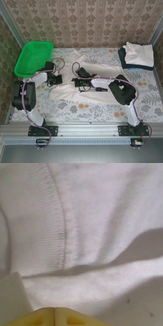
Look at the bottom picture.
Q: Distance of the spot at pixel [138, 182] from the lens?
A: 13.2 cm.
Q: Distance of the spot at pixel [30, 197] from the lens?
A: 11.1 cm.
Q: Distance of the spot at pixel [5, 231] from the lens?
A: 11.0 cm.
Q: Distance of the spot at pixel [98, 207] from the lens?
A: 12.5 cm.
